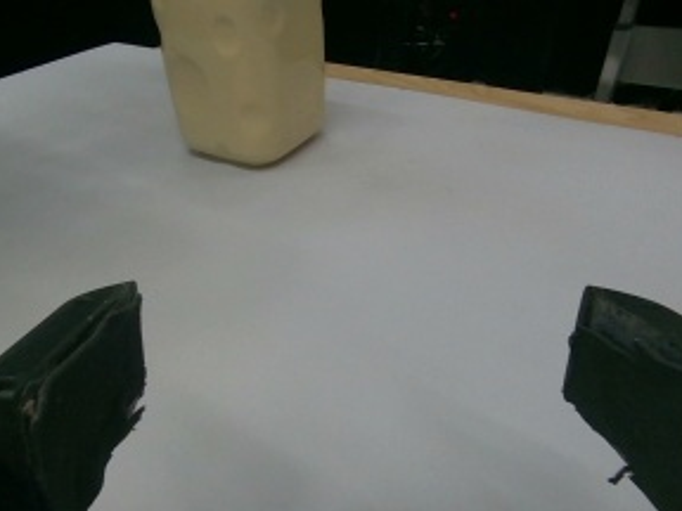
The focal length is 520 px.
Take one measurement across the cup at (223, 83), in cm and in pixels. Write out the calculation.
Physical size ≈ 9.8 cm
Endpoints: (169, 83), (323, 83)
Apparent size = 323 - 169 = 154 px
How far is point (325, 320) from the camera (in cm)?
21.9
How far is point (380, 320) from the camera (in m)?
0.217
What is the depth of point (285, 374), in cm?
19.7
